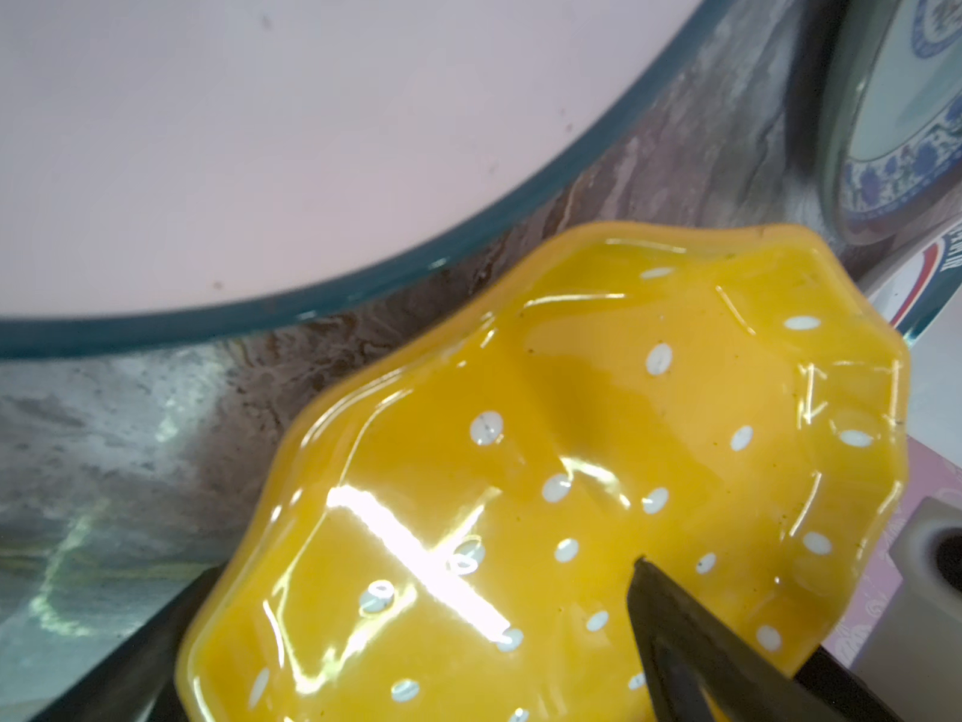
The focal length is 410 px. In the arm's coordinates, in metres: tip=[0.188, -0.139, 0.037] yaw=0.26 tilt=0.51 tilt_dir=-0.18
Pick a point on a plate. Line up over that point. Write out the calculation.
Plate: at (362, 610)
Spot straight below the gripper: (413, 557)
Gap right in the picture ≈ -0.015 m
Gap up in the picture ≈ -0.009 m
Picture right, in the arm's axes = (cos(yaw), sin(yaw)) = (cos(0.26), sin(0.26)) = (0.966, 0.257)
Picture up, in the arm's axes = (-sin(yaw), cos(yaw)) = (-0.257, 0.966)
Move = gap right × picture right + gap up × picture up = -0.015 × (0.966, 0.257) + (-0.009) × (-0.257, 0.966) = (-0.012, -0.013) m
New position = tip + move = (0.188, -0.139) + (-0.012, -0.013) = (0.176, -0.152) m
Distance to move = √((-0.012)² + (-0.013)²) = 0.018 m
Lined up to begin with (within 0.02 m)? 0.018 < 0.02, so yes
